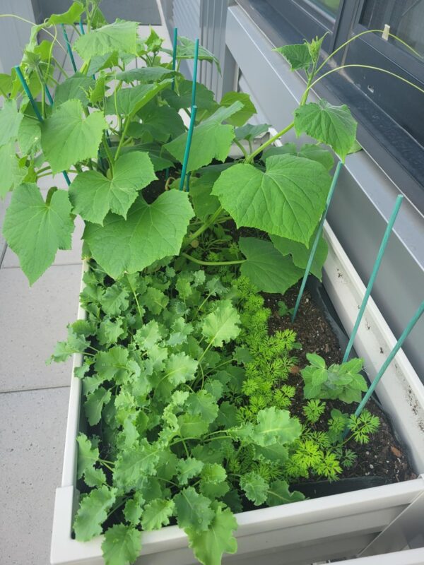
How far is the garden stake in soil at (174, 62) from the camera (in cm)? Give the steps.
Edges: (175, 27), (173, 89)
Physical span ≈ 14.8 cm
Span in the image = √((175 - 173)² + (89 - 27)²) = 62 px
Focal length ≈ 450 px
Depth = focal length × physical span / span in the image = 450 × 14.8 / 62 = 107.4 cm
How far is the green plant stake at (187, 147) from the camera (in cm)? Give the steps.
Edges: (193, 105), (182, 190)
Physical span ≈ 16.8 cm
Span in the image = √((193 - 182)² + (190 - 105)²) = 86 px
Depth = focal length × physical span / span in the image = 450 × 16.8 / 86 = 87.9 cm
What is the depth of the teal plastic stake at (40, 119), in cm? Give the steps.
Edges: (15, 66), (70, 185)
Physical span ≈ 21.6 cm
Span in the image = √((70 - 15)² + (185 - 66)²) = 131 px
Depth = focal length × physical span / span in the image = 450 × 21.6 / 131 = 74.2 cm
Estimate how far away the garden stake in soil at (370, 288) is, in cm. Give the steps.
Edges: (401, 195), (343, 361)
Physical span ≈ 28.2 cm
Span in the image = √((401 - 343)² + (361 - 195)²) = 176 px
Depth = focal length × physical span / span in the image = 450 × 28.2 / 176 = 72.1 cm
